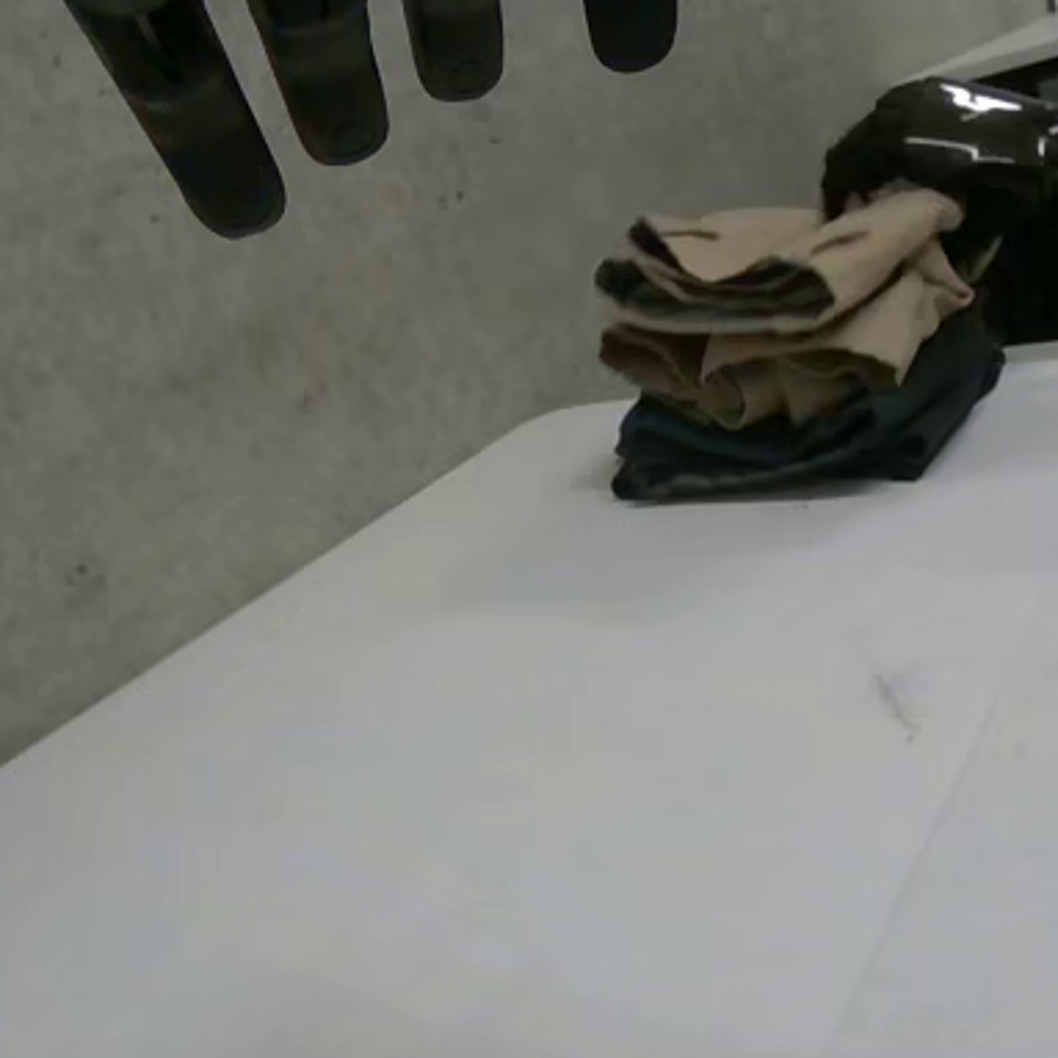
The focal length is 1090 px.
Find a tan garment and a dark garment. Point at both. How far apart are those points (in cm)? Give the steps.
Tan garment: at (747, 272), depth ≈ 59.0 cm
Dark garment: at (893, 432), depth ≈ 57.6 cm
Gap across the image ≈ 11.6 cm
Depth gap = 59.0 − 57.6 = 1.4 cm
Straight-line distance = √(gap across the image² + depth gap²) = √(11.6² + 1.4²) = 11.7 cm
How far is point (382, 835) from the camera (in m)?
0.423
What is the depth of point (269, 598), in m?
0.754
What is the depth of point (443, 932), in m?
0.358
